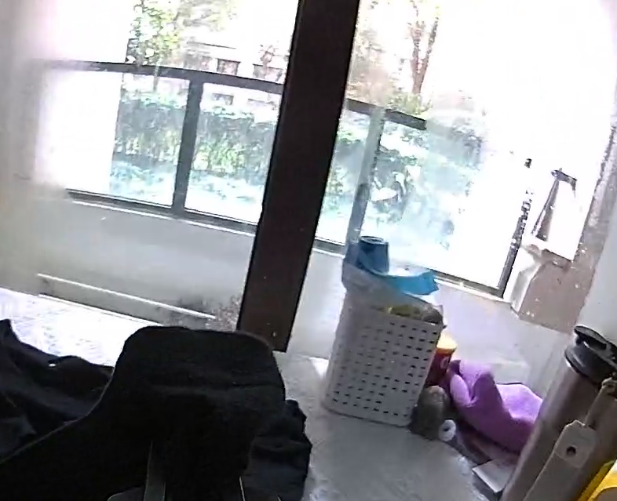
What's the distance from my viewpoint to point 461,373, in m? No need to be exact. 0.50m
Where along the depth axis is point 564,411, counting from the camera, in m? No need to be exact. 0.31m
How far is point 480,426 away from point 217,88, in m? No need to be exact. 0.48m
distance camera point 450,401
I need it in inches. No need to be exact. 19in
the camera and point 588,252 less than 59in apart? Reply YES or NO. YES
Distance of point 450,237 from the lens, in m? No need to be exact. 0.60m
